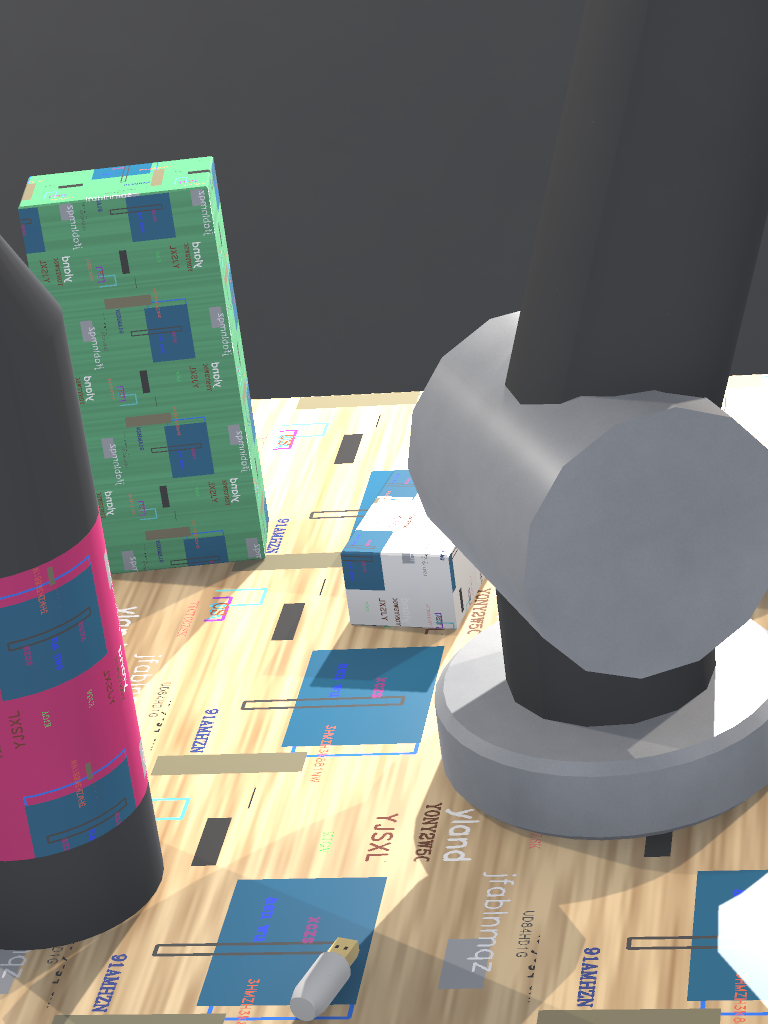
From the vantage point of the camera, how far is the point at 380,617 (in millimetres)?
1262

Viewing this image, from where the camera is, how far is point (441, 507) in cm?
110.8

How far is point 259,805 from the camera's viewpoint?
1144mm

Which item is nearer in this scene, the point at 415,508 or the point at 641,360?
the point at 641,360

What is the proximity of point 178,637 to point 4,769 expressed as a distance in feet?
0.812

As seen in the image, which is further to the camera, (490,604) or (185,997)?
(490,604)

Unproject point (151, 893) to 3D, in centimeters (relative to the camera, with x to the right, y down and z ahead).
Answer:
(-8.9, 14.5, 109.4)

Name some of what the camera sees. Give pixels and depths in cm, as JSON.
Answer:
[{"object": "plug", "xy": [324, 980], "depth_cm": 101.3}]

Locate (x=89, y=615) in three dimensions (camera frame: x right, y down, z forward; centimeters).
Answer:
(-10.6, 3.7, 103.4)

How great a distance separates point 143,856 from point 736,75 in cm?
36.4

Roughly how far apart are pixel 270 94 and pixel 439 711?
64.6cm

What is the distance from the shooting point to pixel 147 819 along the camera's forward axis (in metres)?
1.089

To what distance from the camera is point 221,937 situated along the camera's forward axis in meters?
1.065

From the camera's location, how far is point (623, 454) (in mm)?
1029

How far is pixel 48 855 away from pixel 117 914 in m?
0.042

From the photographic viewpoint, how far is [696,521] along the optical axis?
1.051 meters

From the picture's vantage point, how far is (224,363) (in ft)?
4.236

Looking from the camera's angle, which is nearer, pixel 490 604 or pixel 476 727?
pixel 476 727
